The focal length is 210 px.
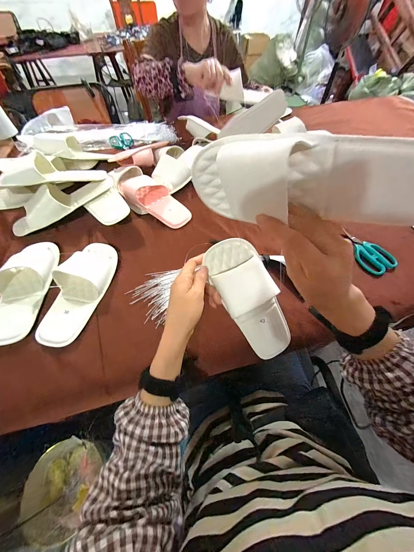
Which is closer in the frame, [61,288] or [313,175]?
[313,175]

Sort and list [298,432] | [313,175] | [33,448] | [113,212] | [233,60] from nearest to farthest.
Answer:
[313,175] → [298,432] → [113,212] → [33,448] → [233,60]

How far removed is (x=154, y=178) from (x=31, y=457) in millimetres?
941

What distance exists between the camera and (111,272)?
1.486 ft

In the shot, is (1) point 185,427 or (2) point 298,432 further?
(2) point 298,432

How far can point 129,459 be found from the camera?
24.2cm

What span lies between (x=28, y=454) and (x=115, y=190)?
2.782 ft

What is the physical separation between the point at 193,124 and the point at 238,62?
0.53 meters

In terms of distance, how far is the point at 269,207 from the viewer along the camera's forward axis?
8.19 inches

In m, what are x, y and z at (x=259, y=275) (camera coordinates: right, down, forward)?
(0.082, -0.001, 0.327)

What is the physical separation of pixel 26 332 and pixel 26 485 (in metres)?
0.62

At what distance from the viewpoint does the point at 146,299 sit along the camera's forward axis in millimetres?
428

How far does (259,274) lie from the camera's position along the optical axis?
32.7 centimetres

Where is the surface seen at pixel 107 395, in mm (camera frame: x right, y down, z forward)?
(-173, 207, 359)

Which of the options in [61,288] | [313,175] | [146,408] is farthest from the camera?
[61,288]

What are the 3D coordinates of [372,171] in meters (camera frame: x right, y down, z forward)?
(0.135, -0.085, 0.169)

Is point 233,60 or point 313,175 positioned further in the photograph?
point 233,60

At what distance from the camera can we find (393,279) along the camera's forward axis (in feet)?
1.53

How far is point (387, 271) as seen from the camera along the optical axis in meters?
0.47

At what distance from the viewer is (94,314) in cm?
41.2

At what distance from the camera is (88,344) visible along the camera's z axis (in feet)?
1.26

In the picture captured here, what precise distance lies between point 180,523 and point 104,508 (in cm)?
10.7

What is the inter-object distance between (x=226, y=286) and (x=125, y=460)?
252 mm
